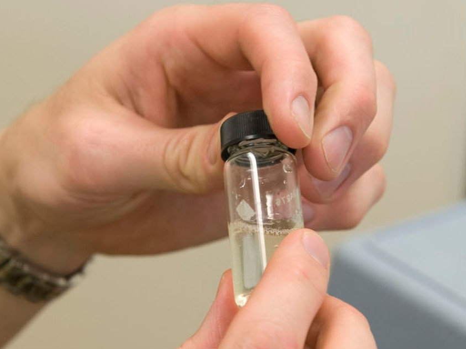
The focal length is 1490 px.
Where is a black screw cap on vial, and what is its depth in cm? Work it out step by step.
Location: (245, 130)
Edges: (219, 136), (271, 126)
Size in the image = √((271 - 219)² + (136 - 126)²) = 53 px
Real size ≈ 1.5 cm
Distance from the camera = focal length · real size / size in the image = 1490 · 1.5 / 53 = 42.2 cm
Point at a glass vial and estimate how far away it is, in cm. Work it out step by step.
Location: (256, 195)
Edges: (243, 303), (256, 110)
Size in the image = √((256 - 243)² + (303 - 110)²) = 193 px
Real size ≈ 5.5 cm
Distance from the camera = focal length · real size / size in the image = 1490 · 5.5 / 193 = 42.5 cm
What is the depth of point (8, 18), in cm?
80.7
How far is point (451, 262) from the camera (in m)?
0.539
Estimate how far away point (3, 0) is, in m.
0.803
